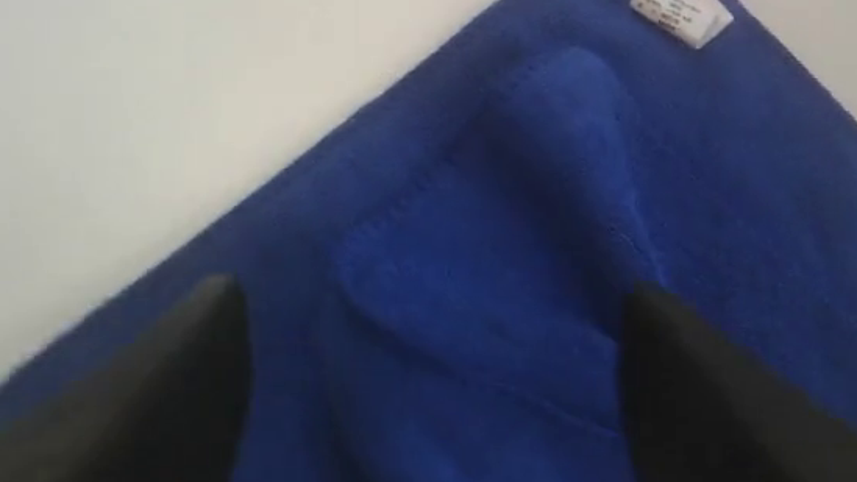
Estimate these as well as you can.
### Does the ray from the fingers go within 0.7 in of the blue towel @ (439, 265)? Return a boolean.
False

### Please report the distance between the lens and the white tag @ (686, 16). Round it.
10 in.

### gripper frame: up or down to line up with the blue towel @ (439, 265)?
For pointing at the blue towel @ (439, 265), the required vertical shift in the gripper frame is down.

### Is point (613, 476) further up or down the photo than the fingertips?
In the photo, point (613, 476) appears further down.

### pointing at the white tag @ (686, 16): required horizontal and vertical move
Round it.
Slide 3 in to the right and 1 in up.

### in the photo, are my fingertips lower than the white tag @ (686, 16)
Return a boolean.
True.

